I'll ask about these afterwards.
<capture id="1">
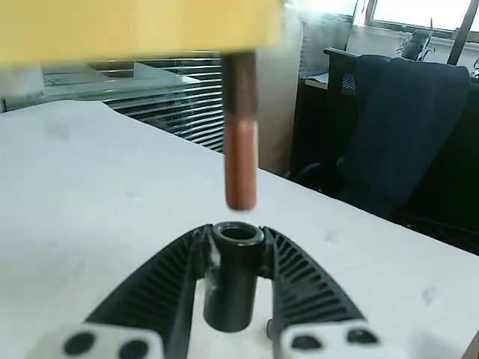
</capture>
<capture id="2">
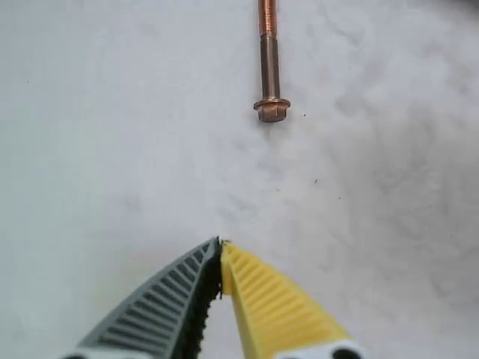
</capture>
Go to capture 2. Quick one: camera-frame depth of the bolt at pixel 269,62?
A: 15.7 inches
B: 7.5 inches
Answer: B
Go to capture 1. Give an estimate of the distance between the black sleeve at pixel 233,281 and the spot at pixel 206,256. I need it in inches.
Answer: 0.5 inches
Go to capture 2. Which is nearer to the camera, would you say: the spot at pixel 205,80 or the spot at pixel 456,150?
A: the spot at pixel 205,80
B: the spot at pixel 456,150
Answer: B
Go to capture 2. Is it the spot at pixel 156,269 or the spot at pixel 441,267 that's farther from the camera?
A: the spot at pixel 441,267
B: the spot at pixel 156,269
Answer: B
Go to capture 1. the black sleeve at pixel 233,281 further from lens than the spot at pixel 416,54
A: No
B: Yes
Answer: A
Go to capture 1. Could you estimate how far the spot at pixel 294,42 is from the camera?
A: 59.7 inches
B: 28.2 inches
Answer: A
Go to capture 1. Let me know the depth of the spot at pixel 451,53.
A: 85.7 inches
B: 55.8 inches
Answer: B
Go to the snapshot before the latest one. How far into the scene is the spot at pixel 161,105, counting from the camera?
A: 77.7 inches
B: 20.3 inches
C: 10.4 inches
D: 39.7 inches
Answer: D
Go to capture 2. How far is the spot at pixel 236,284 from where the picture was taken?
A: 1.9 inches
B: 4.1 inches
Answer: B
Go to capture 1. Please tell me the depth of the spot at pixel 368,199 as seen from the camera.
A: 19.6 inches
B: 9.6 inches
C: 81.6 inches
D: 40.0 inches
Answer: A
